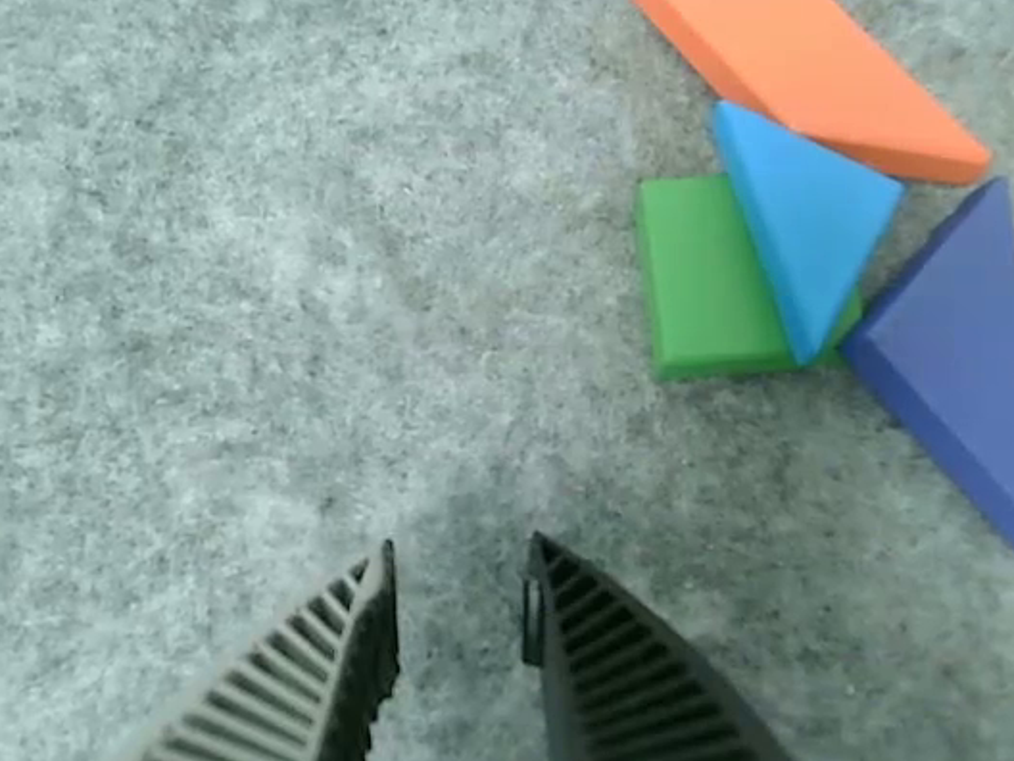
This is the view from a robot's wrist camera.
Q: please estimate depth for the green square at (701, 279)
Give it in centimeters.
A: 14.3 centimeters
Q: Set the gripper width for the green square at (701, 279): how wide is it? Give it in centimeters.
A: 1.9 centimeters
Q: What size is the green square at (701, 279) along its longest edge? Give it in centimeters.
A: 3.4 centimeters
